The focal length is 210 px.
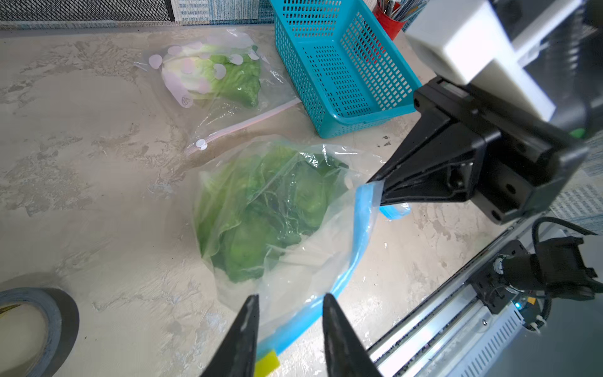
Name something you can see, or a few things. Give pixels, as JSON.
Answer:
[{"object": "clear plastic zip-top bag", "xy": [326, 251]}]

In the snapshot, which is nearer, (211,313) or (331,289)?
(331,289)

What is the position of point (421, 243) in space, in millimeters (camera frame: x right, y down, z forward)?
(265, 116, 429)

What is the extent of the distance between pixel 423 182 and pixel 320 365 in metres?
0.29

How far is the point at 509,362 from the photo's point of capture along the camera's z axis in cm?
38.5

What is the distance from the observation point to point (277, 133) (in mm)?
434

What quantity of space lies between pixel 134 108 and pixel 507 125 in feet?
1.59

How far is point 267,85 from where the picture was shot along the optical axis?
0.47 meters

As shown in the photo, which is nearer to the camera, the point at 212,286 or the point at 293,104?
the point at 212,286

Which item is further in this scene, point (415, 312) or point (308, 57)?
point (308, 57)

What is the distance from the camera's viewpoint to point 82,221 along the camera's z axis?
0.966ft

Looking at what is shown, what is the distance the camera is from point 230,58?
1.196ft

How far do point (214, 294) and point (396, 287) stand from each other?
310mm

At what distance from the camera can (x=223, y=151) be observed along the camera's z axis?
0.39 meters

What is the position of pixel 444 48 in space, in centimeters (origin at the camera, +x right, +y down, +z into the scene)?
(6.6, -5.4, 9.0)

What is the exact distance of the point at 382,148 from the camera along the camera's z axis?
1.630 ft

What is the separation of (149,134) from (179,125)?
50 millimetres

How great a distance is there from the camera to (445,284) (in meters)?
0.42
